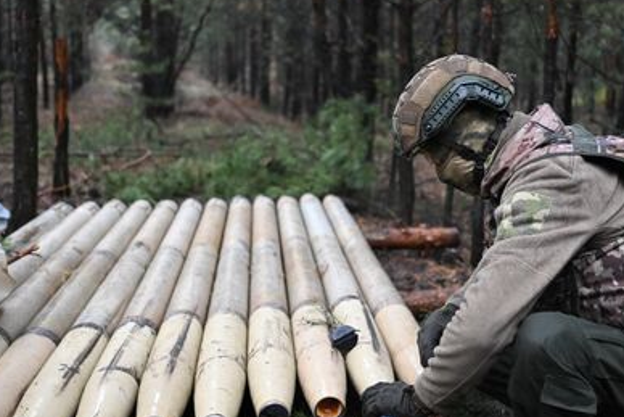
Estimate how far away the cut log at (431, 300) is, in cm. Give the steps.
Opposite edges: (402, 296), (454, 291)
Physical span ≈ 36.0 cm
Apparent span = √((454 − 402)² + (296 − 291)²) = 52 px
Focal length ≈ 720 px
Distance = focal length × physical span / apparent span = 720 × 36.0 / 52 = 498.5 cm
